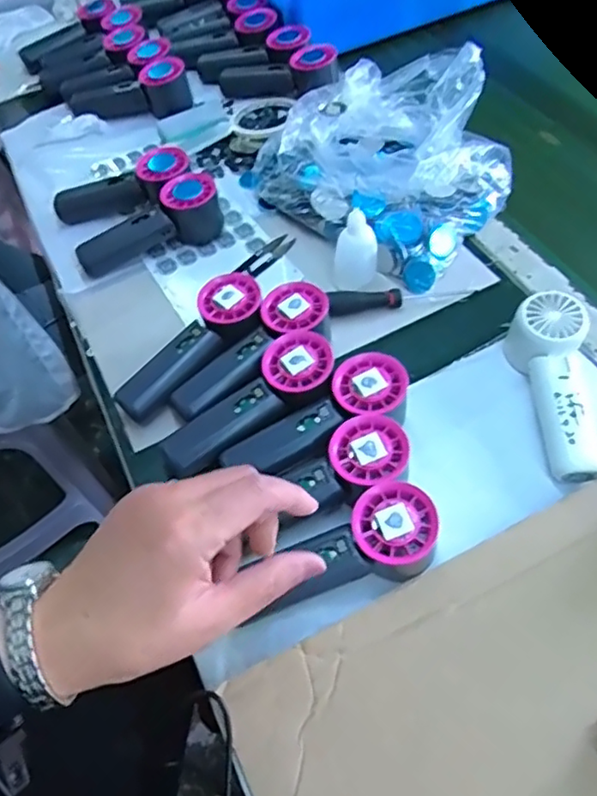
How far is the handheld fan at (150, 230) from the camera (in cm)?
63.2
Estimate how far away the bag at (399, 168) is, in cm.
63.6
